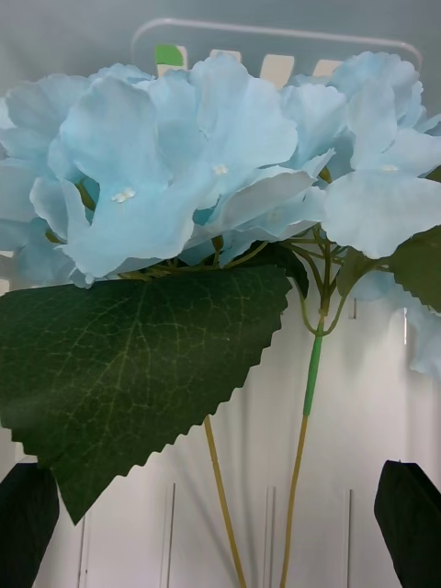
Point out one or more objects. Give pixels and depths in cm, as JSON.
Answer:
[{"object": "blue hydrangea", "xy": [211, 175], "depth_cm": 9.7}]

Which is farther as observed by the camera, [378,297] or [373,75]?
[378,297]

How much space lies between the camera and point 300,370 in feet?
0.731

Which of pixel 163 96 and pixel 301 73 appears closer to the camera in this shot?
pixel 163 96

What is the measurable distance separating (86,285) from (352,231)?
3.40 inches

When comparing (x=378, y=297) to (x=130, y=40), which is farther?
(x=378, y=297)

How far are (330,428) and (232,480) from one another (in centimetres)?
6.7

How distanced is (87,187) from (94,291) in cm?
3.2

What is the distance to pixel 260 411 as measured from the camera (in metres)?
0.219

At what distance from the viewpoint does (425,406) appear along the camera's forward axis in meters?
0.226

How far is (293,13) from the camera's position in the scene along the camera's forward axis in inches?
5.69

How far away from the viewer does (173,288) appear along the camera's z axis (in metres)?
0.109

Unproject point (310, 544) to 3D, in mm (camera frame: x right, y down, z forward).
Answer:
(55, 149, 212)

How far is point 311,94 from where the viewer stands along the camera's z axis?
11.4 centimetres

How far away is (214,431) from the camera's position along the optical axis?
8.51 inches

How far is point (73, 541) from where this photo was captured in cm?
20.6

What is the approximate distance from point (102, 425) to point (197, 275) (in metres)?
0.052

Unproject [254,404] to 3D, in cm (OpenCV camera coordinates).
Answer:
(2.2, 6.7, 21.9)
